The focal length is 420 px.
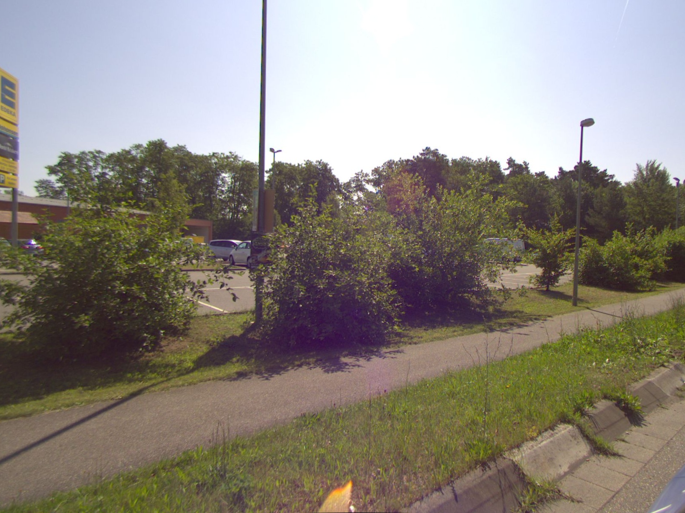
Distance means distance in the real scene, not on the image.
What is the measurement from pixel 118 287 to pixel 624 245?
24.6 m

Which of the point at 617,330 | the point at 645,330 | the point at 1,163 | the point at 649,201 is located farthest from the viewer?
the point at 649,201

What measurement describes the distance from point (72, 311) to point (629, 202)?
72551 mm

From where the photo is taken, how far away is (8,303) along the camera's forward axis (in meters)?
6.87

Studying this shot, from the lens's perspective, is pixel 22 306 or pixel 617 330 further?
pixel 617 330

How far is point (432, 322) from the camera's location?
1062 centimetres

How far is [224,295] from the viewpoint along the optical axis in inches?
532

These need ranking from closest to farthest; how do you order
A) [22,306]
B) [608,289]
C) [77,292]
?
[77,292]
[22,306]
[608,289]

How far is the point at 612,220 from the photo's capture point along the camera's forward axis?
63.7 metres

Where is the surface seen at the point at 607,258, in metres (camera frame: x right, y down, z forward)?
(14.19, 0.11, 22.16)

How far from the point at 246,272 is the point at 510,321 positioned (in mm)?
6597

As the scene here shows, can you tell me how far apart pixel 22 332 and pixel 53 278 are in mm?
819

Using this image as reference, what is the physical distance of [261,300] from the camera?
843cm

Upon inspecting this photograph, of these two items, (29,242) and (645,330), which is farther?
(645,330)

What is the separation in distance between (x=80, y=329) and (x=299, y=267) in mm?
3484

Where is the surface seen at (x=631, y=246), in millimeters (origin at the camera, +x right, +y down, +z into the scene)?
(15568, -498, 22232)

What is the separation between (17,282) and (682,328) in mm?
11472

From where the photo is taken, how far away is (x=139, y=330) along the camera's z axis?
768 centimetres

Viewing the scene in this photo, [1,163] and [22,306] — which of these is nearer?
[22,306]

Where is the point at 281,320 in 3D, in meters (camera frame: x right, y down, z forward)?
(-1.23, 1.25, 8.64)

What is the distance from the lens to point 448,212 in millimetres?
14052

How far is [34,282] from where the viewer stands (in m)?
6.77

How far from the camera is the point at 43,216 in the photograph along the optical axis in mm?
7472
